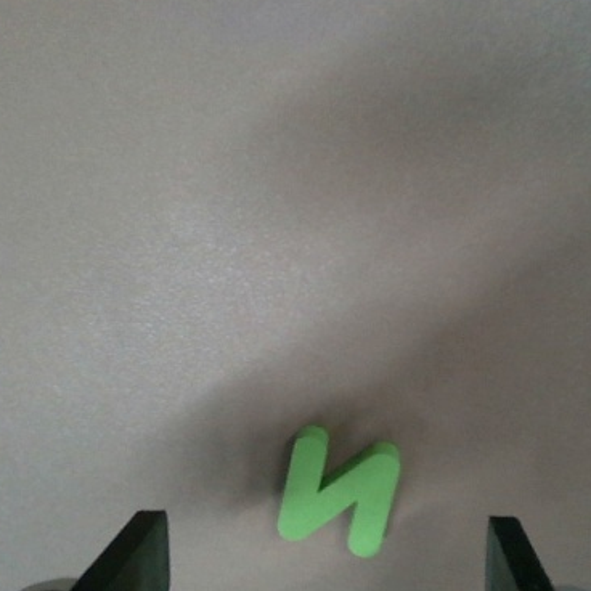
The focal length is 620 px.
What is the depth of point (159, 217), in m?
0.167
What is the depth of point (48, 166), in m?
0.166
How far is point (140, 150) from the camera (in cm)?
16.4
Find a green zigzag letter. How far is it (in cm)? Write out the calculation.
Pixel: (363, 482)
Opposite edges: (286, 479), (391, 503)
Apparent size = √((391 - 286)² + (503 - 479)²) = 108 px
Physical size ≈ 3.0 cm
Distance from the camera = focal length × physical size / apparent size = 620 × 3.0 / 108 = 17.2 cm
